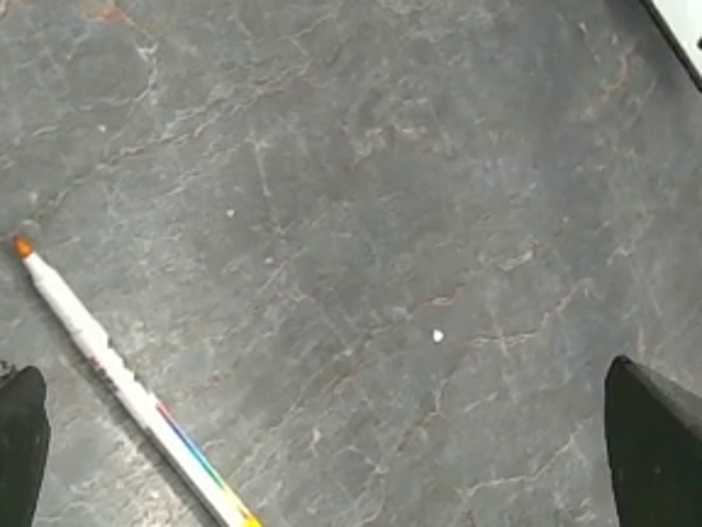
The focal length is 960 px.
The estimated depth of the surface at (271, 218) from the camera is 392 millimeters.
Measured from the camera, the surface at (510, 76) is 559 millimeters away.
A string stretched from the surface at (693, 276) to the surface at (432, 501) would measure 361 millimeters.
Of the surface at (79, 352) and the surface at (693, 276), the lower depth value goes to the surface at (79, 352).
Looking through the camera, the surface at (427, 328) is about 458 millimeters away.
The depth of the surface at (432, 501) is 439 millimeters.
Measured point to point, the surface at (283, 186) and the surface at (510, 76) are 213 millimeters apart.
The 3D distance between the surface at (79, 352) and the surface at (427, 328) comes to 191 millimeters.
